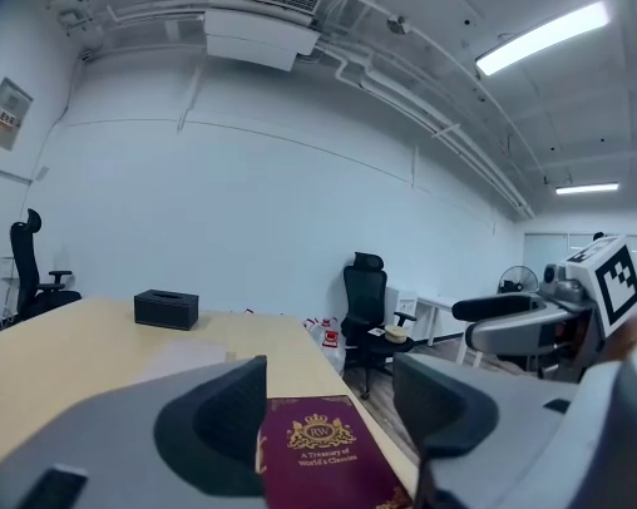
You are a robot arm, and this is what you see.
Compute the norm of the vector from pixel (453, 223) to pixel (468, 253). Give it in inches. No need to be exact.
About 26in
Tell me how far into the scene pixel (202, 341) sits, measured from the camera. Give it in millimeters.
About 499mm
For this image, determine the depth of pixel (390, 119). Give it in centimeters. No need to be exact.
About 208cm
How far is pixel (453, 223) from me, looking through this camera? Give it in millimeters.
About 2442mm
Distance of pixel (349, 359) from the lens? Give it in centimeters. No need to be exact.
About 173cm
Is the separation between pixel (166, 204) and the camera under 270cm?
Yes
